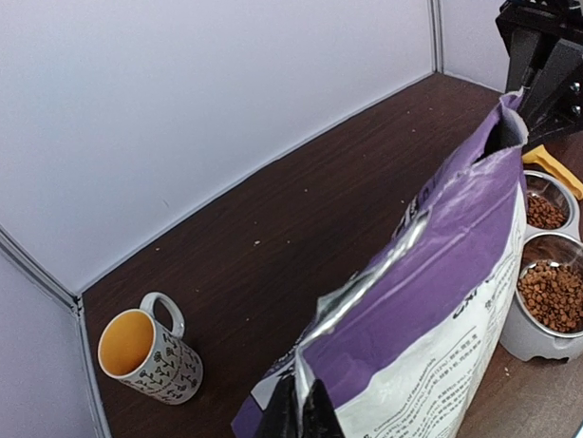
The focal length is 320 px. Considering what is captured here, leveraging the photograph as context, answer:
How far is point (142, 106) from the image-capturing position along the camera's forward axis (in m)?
0.51

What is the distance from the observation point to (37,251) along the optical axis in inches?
19.74

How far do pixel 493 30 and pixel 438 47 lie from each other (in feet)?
0.65

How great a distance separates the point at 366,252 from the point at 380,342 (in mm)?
372

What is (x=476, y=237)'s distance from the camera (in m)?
0.11

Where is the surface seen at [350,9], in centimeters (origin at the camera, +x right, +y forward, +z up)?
(13.6, 63.0, 49.0)

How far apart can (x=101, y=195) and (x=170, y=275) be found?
211 millimetres

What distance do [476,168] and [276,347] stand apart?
0.35 metres

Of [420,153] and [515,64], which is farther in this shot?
[420,153]

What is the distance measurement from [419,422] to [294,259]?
14.54 inches

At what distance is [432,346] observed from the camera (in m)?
0.11

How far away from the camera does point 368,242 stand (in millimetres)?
472

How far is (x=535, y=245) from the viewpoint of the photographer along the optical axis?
0.33 metres

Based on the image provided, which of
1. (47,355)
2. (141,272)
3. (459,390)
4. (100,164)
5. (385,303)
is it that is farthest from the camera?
(141,272)

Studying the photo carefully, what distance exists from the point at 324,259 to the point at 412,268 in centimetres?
37.8

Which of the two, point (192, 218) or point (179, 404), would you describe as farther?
point (192, 218)

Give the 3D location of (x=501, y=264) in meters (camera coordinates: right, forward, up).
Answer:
(0.095, 0.122, -0.020)

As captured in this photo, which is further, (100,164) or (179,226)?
(179,226)

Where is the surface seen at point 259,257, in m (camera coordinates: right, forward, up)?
(-0.051, 0.508, -0.062)

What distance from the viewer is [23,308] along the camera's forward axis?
16.11 inches

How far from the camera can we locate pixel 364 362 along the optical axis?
0.323 feet

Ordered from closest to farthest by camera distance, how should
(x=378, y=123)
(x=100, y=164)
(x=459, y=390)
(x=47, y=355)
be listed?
(x=459, y=390)
(x=47, y=355)
(x=100, y=164)
(x=378, y=123)

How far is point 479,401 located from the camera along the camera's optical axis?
272 millimetres
